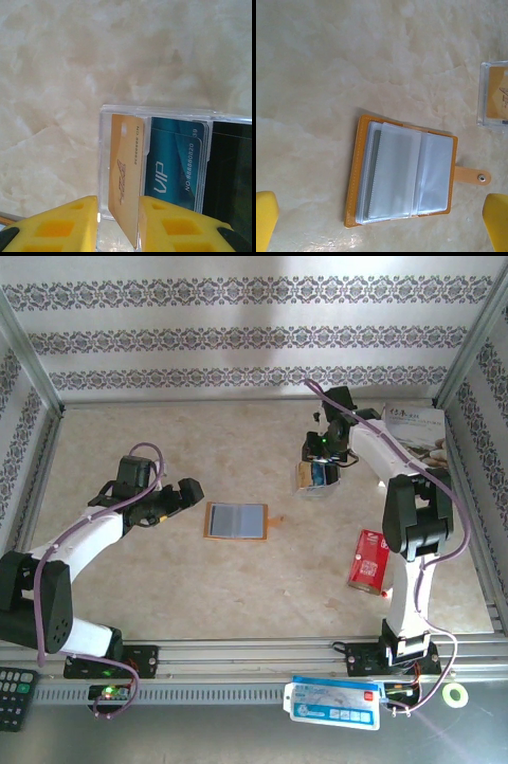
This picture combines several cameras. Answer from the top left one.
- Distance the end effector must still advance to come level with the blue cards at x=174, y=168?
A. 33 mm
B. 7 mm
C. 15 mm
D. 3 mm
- A. 33 mm
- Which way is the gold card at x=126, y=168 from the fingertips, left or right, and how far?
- 6 mm right
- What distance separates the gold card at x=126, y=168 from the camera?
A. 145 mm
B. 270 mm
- A. 145 mm
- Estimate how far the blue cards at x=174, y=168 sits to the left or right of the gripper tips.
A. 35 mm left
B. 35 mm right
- B. 35 mm right
